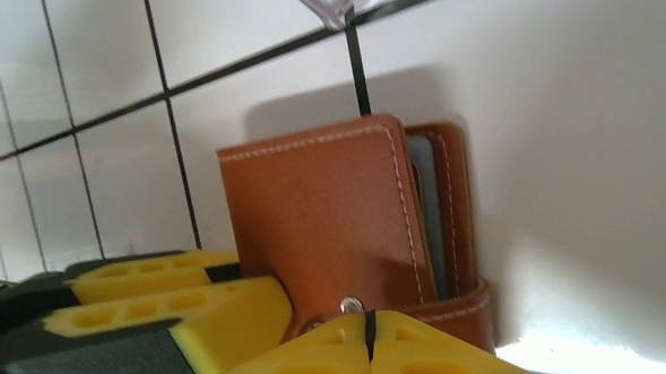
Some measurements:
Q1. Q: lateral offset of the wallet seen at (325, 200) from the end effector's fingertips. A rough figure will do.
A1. 12 mm left

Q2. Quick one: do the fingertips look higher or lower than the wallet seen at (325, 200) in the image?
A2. lower

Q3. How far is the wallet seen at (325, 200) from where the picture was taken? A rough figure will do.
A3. 122 mm

